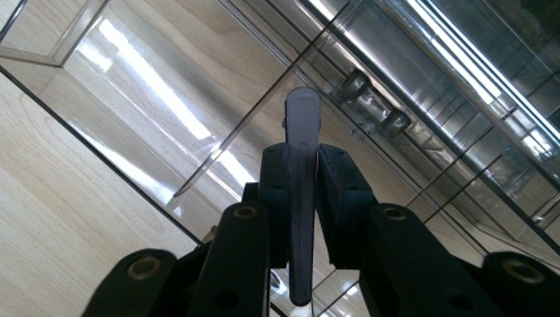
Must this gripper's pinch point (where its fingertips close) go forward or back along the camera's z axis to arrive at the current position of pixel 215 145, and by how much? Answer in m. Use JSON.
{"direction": "forward", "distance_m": 0.075}

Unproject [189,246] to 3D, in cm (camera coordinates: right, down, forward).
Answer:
(-6.1, 6.0, 19.6)

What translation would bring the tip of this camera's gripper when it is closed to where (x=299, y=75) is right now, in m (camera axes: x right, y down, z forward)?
(0.004, -0.058, 0.069)

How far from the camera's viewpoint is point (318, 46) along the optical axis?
17.9 cm

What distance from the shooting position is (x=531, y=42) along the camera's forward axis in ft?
0.587

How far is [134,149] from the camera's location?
7.37 inches

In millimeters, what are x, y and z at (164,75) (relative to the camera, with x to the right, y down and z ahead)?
(-73, -52, 182)

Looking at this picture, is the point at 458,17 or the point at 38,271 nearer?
the point at 458,17

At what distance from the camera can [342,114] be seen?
184 mm

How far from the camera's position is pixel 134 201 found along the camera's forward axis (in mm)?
192

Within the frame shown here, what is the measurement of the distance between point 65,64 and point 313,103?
0.179 m

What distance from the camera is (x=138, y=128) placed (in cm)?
18.6

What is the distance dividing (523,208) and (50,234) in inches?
12.63

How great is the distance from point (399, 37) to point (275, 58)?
79mm

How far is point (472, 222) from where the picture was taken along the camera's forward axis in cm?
19.1

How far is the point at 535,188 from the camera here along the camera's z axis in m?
0.189

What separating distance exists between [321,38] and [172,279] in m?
0.164

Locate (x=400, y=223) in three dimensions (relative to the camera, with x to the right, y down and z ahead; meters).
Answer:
(0.028, 0.015, 0.067)

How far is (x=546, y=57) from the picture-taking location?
7.08 inches

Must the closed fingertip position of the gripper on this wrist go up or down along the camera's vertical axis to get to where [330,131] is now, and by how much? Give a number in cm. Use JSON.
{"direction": "up", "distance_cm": 2.4}

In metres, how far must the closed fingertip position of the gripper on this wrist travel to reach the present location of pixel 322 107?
0.084

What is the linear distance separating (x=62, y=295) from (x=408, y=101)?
0.271 meters

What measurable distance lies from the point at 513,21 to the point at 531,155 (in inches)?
3.37
